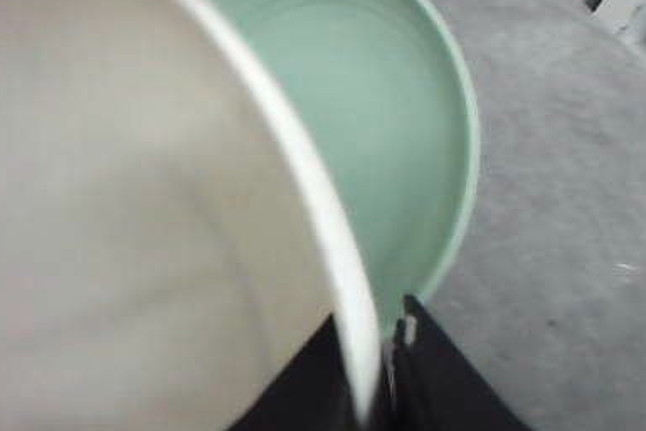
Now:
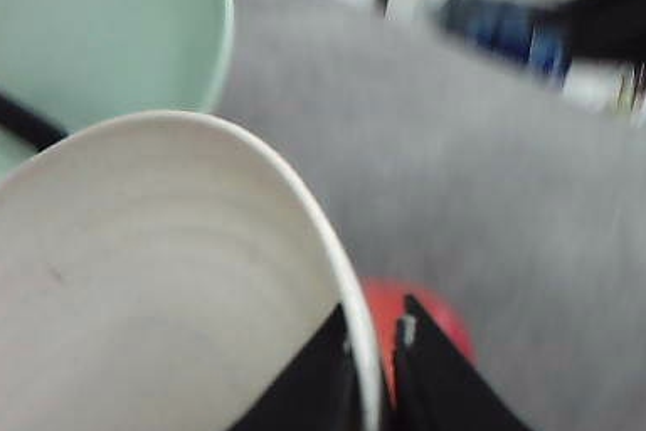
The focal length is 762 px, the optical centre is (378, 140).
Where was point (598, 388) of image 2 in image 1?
out of view
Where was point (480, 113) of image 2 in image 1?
out of view
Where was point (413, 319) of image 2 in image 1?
on the gripper
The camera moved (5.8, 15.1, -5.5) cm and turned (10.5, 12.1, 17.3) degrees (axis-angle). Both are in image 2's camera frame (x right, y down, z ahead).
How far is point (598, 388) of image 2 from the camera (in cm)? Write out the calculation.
Same point in image 1: out of view, so can't triangulate
Depth ≈ 41.7 cm
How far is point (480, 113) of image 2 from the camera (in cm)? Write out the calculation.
Same point in image 1: out of view, so can't triangulate
Depth ≈ 73.5 cm
